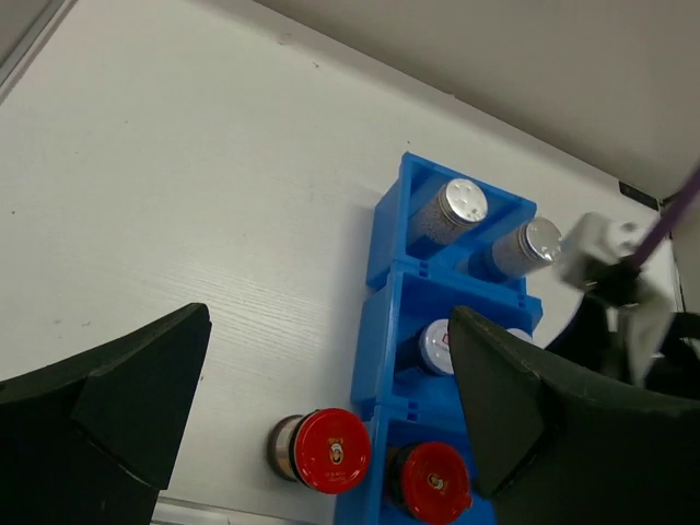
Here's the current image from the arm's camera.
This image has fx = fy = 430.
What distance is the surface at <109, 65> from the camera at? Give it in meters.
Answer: around 0.548 meters
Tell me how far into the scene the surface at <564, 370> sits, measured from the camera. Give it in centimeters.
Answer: around 8.8 centimeters
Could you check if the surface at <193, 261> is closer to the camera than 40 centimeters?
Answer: no
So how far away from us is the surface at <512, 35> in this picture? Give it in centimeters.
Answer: around 67.2 centimeters
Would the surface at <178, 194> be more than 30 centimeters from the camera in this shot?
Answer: yes
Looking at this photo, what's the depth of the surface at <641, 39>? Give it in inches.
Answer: around 25.3 inches
